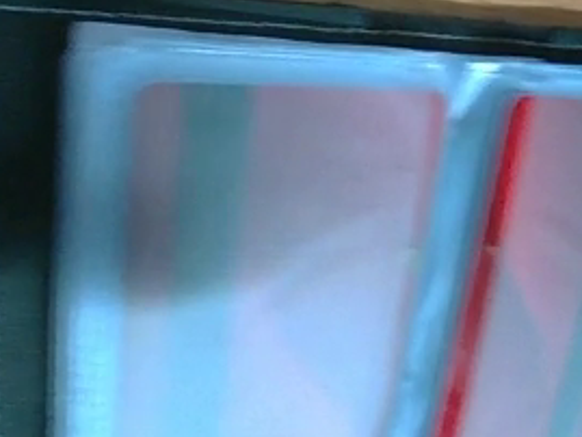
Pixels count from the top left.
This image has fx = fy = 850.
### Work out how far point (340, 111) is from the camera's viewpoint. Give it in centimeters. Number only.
12.1

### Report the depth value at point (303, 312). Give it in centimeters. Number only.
12.8

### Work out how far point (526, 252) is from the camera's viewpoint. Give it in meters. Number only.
0.154

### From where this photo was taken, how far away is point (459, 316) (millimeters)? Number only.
149

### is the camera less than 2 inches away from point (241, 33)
No

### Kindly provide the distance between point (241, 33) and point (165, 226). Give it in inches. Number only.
1.1

